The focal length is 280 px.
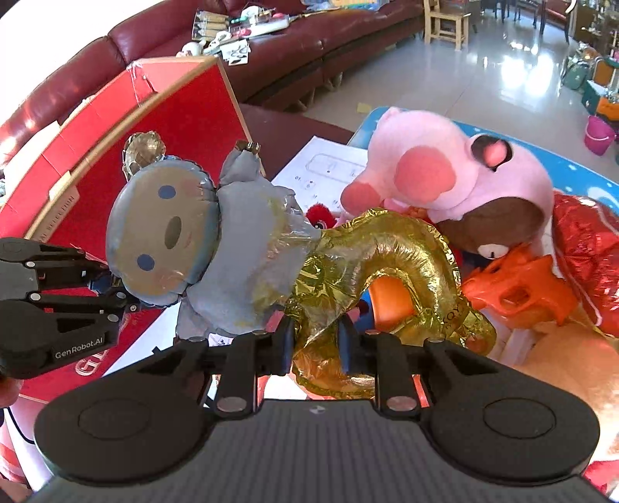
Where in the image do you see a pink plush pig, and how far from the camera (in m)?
(445, 174), 0.161 m

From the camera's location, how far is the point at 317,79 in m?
1.314

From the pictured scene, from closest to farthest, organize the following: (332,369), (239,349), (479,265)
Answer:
(239,349) → (332,369) → (479,265)

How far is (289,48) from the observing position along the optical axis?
110.9cm

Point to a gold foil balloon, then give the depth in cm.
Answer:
(387,252), 13.2 cm

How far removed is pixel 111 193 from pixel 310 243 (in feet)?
0.775

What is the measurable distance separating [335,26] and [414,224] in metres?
1.674

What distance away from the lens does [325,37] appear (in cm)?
121.1

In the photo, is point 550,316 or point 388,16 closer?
point 550,316

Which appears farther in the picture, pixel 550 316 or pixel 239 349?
pixel 550 316

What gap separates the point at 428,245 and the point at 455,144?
0.103m

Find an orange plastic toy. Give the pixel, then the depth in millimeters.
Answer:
[518,286], 213 millimeters

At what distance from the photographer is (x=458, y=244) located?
0.831ft

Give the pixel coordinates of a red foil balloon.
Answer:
(584, 248)

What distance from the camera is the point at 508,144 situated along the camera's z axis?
0.521 ft

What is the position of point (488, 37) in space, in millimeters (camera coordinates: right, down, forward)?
(1778, -2229, 1985)

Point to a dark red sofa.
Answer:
(310, 47)

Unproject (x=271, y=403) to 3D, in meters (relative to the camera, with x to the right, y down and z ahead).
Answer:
(-0.010, 0.034, 0.057)

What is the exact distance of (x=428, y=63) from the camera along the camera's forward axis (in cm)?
164.4

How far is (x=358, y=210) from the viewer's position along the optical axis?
0.241m

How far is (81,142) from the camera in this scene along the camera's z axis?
348mm

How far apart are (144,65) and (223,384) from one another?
0.510m
